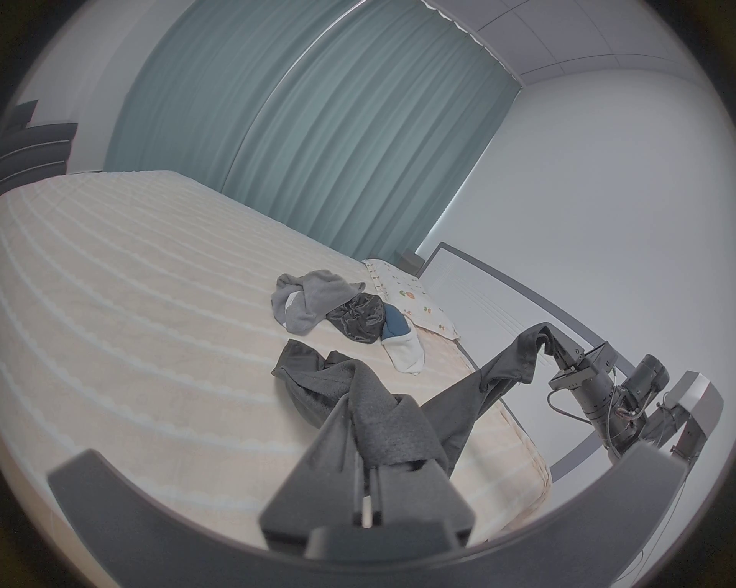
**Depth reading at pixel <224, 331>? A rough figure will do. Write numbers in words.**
Twelve inches.

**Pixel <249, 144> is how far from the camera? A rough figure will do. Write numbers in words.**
Forty-four inches.

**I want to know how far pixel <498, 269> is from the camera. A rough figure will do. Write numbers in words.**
Thirty-seven inches.

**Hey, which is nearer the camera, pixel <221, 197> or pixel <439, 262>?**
Pixel <221, 197>.

